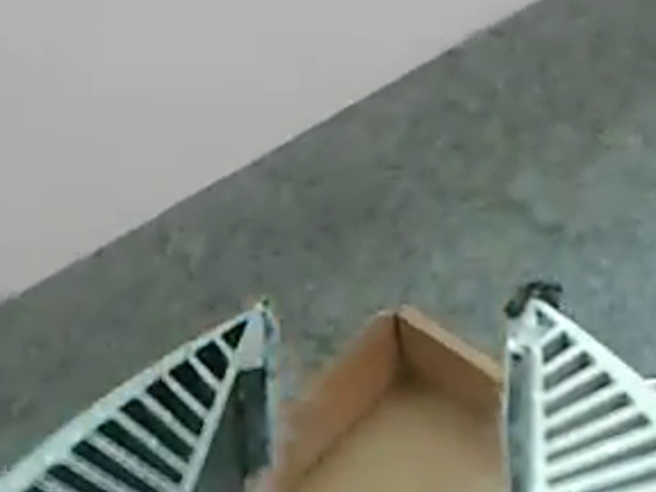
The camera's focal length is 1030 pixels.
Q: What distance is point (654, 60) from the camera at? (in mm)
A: ~539 mm
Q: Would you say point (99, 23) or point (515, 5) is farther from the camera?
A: point (515, 5)
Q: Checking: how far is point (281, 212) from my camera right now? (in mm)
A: ~527 mm
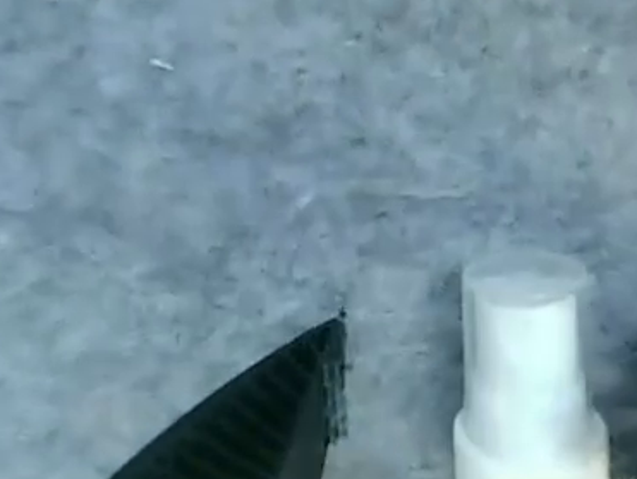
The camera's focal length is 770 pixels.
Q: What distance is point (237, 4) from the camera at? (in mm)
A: ~107 mm
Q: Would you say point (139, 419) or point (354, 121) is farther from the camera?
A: point (139, 419)
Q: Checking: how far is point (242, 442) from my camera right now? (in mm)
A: ~104 mm
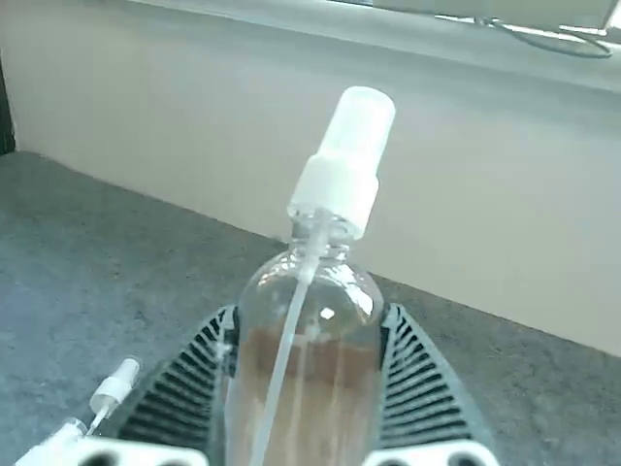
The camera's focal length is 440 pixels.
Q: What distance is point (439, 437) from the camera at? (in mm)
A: ~79 mm
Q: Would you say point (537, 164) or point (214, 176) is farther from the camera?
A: point (214, 176)
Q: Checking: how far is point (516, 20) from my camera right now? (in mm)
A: ~316 mm
